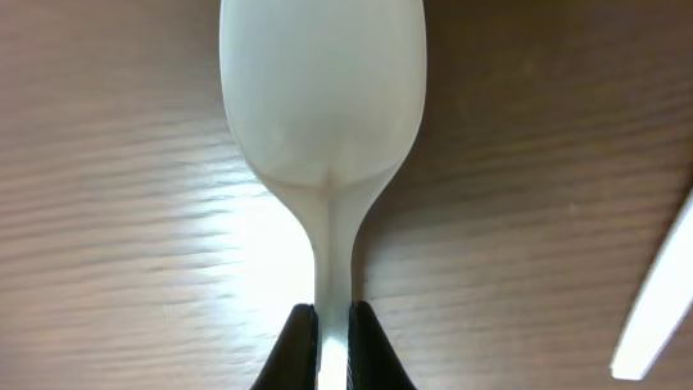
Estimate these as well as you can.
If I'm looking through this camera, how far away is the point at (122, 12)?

3.7 in

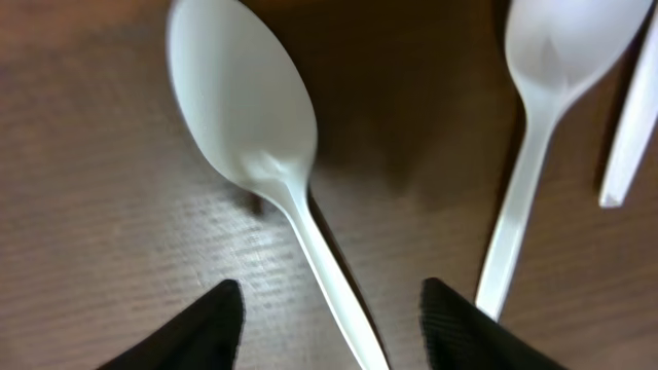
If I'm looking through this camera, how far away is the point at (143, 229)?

4.6 in

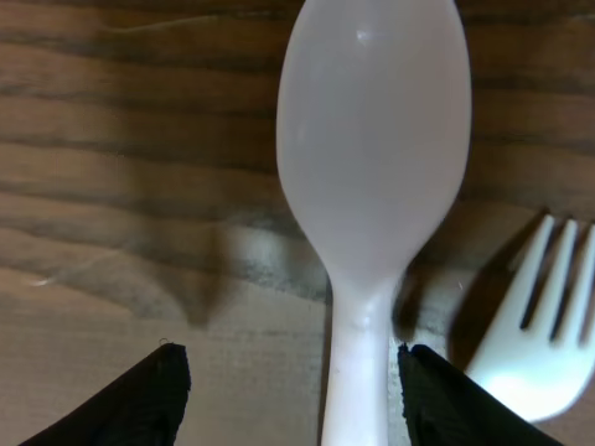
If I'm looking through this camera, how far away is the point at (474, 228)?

3.3 in

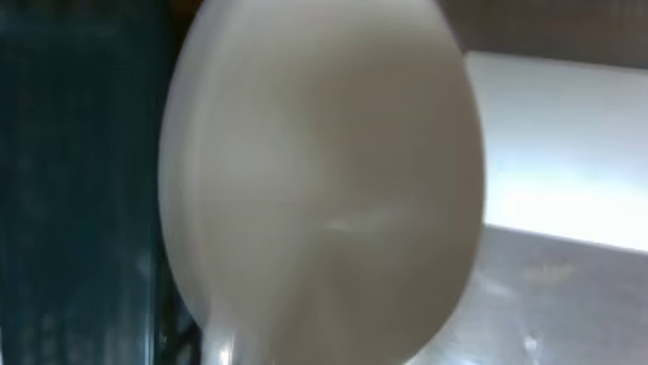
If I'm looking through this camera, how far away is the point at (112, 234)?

7.3 in

